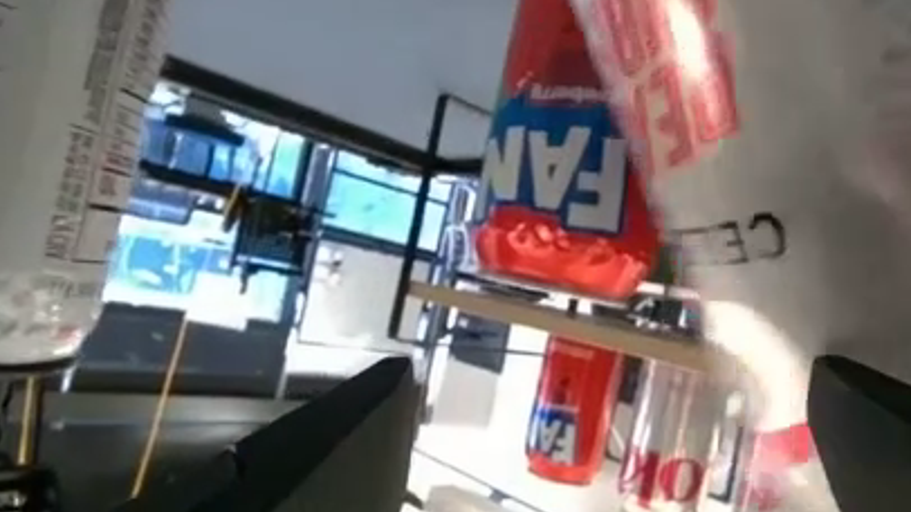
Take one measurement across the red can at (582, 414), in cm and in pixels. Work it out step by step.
Physical size ≈ 5.4 cm
Opposite edges: (535, 405), (610, 420)
Apparent size = √((610 - 535)² + (420 - 405)²) = 76 px
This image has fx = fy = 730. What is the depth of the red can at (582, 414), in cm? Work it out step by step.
Depth = focal length · physical size / apparent size = 730 · 5.4 / 76 = 51.9 cm
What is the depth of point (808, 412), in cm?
10.8
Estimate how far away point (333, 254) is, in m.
3.693
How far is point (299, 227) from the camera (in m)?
3.567
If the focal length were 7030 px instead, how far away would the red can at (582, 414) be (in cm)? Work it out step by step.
Depth = focal length · physical size / apparent size = 7030 · 5.4 / 76 = 499.5 cm
